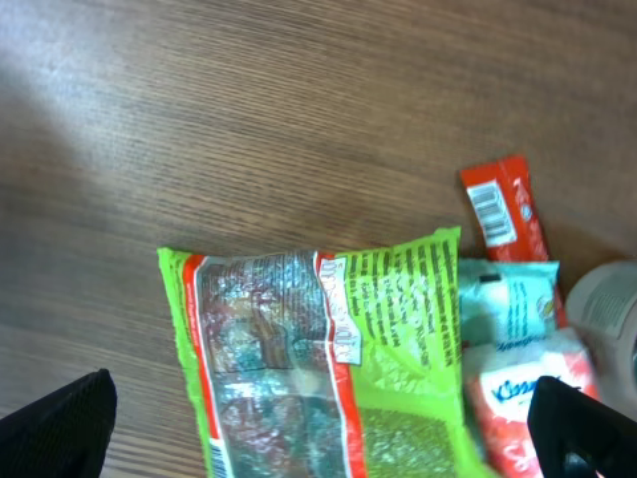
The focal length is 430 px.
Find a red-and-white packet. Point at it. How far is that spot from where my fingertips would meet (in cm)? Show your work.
Where the fingertips would meet: pixel (321, 396), depth ≈ 9.5 cm
Red-and-white packet: pixel (495, 181), depth ≈ 22.4 cm
Ahead = object depth - fingertip depth = 22.4 - 9.5 = 12.9 cm
Right of the fingertips ≈ 9.1 cm
Down from the fingertips ≈ -6.4 cm
Straight-line distance = √(ahead² + right² + down²) = √(12.9² + 9.1² + (-6.4)²) = 17.0 cm
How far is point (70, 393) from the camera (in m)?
0.080
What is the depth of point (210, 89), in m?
0.226
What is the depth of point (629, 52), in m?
0.226
